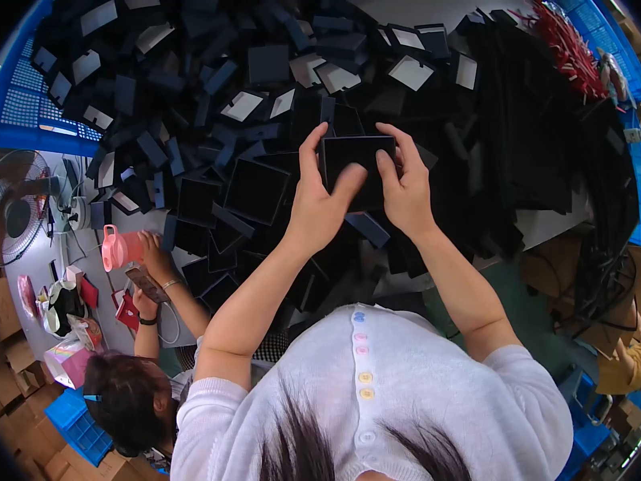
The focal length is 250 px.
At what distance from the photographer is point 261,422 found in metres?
0.164

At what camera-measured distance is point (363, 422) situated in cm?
16.6

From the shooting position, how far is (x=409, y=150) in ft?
0.849

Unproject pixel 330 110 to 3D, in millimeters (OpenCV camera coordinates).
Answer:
(15, -221, 381)

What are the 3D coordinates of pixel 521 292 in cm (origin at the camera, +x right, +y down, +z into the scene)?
(142.7, 36.4, 131.1)

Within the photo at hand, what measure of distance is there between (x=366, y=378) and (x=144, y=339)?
0.728 m

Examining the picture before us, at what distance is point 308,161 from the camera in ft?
0.839

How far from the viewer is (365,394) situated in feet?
0.632

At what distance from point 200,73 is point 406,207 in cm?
50.5

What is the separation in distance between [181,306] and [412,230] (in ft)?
1.894

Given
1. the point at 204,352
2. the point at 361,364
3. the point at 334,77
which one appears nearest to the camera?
the point at 361,364

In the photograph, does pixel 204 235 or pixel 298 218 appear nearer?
pixel 298 218

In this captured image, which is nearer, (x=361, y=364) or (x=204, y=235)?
(x=361, y=364)

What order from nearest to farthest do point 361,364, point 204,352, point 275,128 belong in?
point 361,364, point 204,352, point 275,128

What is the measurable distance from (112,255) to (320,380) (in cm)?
55.0

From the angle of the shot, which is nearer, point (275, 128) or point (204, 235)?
point (275, 128)

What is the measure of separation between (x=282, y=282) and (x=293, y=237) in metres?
0.060

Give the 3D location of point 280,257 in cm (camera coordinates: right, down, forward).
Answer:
(-4.4, 1.8, 26.7)

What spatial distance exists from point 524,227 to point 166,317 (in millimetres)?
1102

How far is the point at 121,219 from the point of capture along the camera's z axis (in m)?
0.585

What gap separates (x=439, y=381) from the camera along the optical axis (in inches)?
6.92

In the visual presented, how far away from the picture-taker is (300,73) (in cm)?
48.6

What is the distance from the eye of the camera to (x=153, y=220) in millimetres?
577
